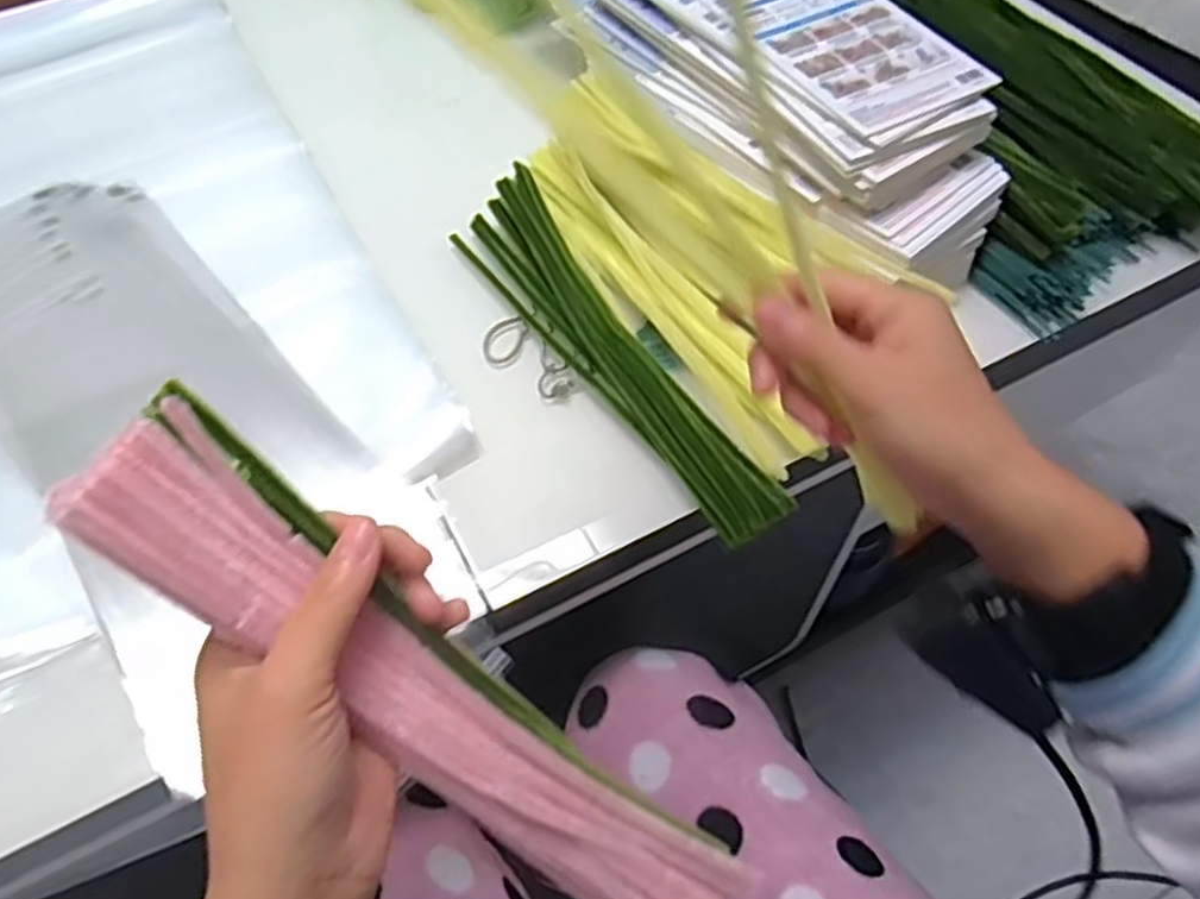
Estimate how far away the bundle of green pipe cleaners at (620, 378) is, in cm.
52.2
